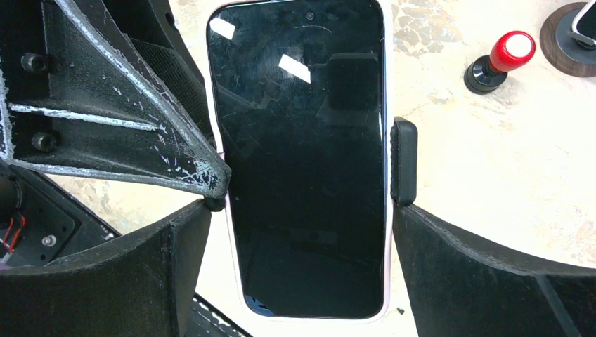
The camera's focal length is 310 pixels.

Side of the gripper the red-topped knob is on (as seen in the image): right
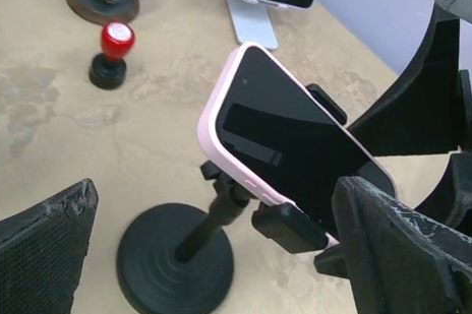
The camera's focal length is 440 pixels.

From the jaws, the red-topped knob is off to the left as seen in the photo.
